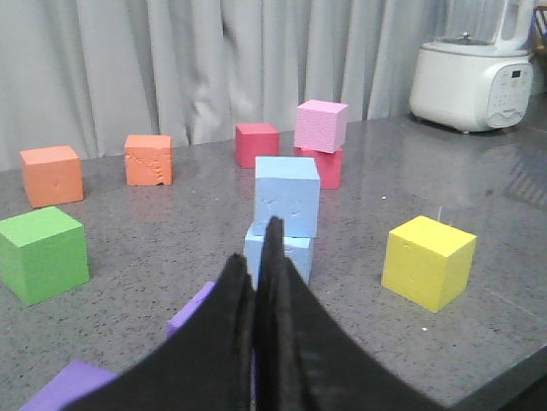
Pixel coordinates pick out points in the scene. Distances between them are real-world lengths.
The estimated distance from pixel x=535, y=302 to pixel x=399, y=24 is 76.9 centimeters.
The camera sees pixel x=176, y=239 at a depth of 56.3 centimeters.
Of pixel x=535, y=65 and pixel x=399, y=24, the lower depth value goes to pixel x=399, y=24.
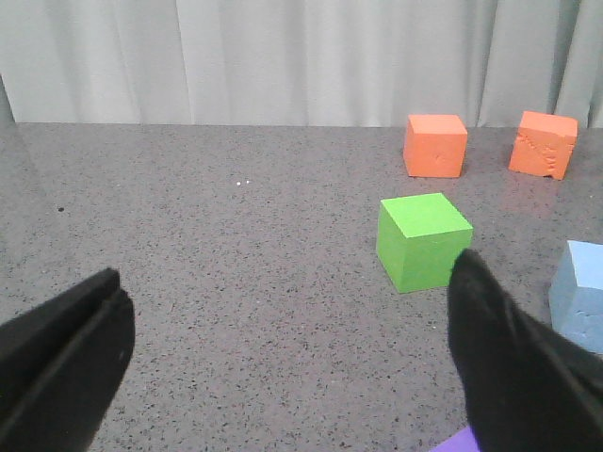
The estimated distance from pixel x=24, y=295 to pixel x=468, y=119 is 61.4 centimeters.
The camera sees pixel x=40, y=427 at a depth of 6.8 centimeters.
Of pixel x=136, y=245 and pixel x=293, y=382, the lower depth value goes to pixel x=293, y=382.
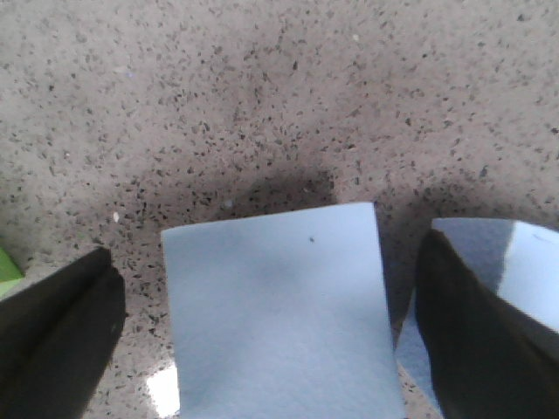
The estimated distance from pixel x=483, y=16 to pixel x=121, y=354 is 20.5 centimeters.
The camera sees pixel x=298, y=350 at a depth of 11.3 centimeters.
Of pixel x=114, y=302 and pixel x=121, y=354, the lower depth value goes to pixel x=114, y=302.
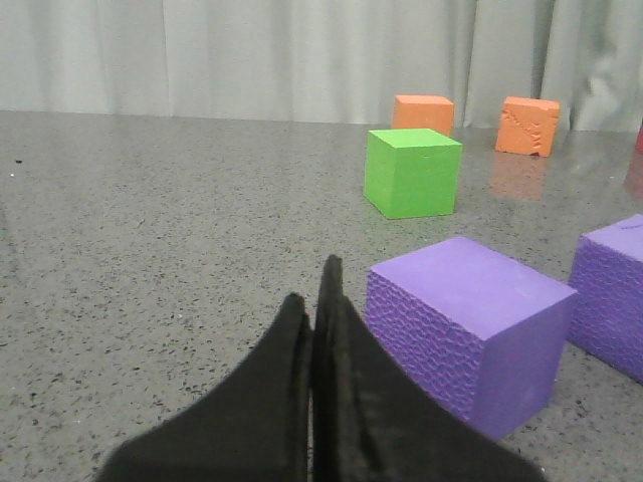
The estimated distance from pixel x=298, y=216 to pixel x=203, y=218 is 7.7 centimeters.
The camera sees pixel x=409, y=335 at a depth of 19.7 centimeters.
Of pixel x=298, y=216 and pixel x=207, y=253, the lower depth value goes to pixel x=207, y=253.
